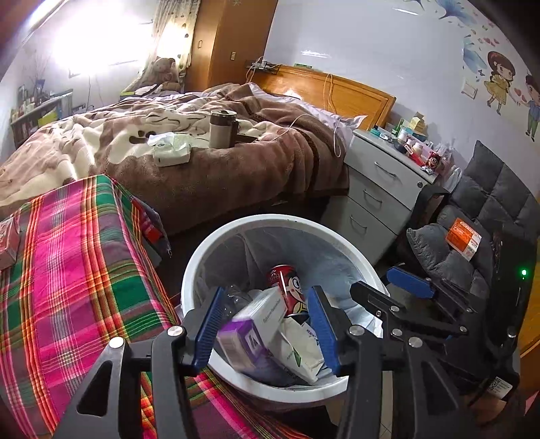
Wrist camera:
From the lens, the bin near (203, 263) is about 22.5 cm away.
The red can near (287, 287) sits 28.7 cm from the camera.
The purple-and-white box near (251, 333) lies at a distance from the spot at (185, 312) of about 6.4 cm.
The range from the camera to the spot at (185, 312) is 17.2 cm.
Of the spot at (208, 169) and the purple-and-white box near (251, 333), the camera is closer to the purple-and-white box near (251, 333).
